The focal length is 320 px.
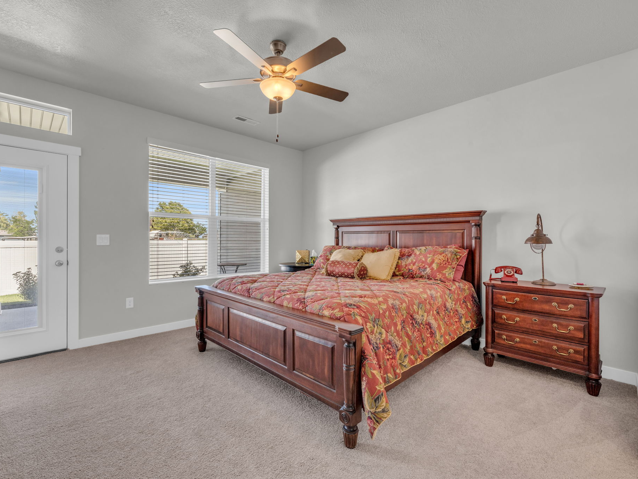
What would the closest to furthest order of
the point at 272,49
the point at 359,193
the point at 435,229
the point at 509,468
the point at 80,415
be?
the point at 509,468 → the point at 80,415 → the point at 272,49 → the point at 435,229 → the point at 359,193

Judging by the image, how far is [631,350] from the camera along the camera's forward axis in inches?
105

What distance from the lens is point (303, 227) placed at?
5533mm

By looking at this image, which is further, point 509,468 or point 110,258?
point 110,258

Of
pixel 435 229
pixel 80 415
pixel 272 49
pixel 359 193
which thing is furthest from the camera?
pixel 359 193

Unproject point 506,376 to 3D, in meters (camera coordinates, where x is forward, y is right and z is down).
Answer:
(2.74, 1.58, 1.15)

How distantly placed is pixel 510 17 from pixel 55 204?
4282 mm

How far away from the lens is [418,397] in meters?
2.35

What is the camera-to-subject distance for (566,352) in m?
2.55

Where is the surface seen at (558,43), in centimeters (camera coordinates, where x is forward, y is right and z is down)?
(257, 189, -155)

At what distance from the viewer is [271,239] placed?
511cm

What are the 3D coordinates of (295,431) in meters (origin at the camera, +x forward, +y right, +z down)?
(1.93, -0.15, 1.17)

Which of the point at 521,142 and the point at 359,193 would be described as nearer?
the point at 521,142

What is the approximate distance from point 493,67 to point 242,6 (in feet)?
7.31

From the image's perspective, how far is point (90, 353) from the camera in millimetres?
3145

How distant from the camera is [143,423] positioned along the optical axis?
1976 millimetres

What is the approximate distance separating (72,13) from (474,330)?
14.1 feet

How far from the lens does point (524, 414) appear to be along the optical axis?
7.05 feet

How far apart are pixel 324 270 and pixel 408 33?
2.42m

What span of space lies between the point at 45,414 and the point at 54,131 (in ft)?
9.00

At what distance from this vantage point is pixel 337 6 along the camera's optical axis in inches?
83.8

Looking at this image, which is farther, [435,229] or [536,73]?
[435,229]

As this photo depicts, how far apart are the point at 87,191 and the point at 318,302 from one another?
2923mm
